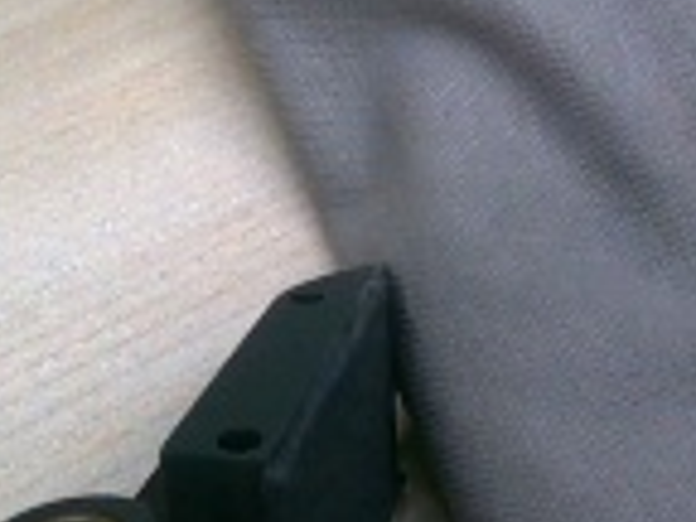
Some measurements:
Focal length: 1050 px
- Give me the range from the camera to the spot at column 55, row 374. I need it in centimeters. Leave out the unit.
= 12
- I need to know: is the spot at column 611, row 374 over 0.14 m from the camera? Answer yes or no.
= no
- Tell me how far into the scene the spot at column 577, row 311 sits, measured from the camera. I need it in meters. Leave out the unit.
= 0.09
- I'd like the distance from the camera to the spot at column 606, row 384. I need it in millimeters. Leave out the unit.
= 92
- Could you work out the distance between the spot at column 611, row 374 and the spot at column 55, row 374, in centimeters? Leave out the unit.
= 6
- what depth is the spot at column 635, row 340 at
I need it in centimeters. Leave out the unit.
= 9
